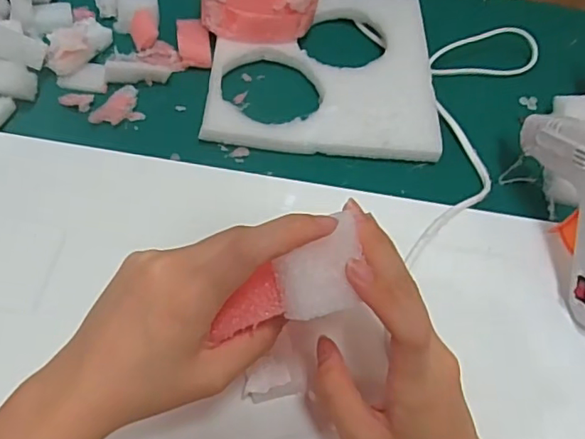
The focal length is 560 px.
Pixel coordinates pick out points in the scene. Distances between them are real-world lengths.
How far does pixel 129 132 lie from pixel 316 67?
0.525ft

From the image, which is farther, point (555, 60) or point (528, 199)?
point (555, 60)

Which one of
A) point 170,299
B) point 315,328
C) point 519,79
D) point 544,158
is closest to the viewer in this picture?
point 170,299

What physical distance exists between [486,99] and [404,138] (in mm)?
112

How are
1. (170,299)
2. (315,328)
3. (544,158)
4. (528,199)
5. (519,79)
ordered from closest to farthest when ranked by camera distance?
(170,299)
(315,328)
(544,158)
(528,199)
(519,79)

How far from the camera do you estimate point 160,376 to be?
23.5 centimetres

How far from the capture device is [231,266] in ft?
0.724

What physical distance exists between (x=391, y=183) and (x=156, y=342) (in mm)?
243

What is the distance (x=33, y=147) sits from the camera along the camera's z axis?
390mm

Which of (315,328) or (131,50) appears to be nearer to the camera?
(315,328)

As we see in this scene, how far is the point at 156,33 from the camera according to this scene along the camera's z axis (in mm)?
456

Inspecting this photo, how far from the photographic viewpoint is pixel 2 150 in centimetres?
38.4

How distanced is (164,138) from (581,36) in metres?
0.402

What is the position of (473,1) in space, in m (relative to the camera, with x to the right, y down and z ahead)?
(0.177, -0.215, 0.556)

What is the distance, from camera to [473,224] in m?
0.394

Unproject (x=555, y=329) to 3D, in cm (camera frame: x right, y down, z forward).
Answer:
(16.1, 6.7, 36.5)

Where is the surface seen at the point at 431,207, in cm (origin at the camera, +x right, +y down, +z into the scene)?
(9.6, -0.9, 39.7)

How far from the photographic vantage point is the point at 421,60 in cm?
46.1

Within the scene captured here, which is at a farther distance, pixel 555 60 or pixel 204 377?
pixel 555 60

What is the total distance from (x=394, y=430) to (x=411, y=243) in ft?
0.487

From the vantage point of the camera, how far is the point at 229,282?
22.2 centimetres

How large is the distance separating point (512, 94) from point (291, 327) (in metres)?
0.298

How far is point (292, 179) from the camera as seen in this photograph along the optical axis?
0.399 meters
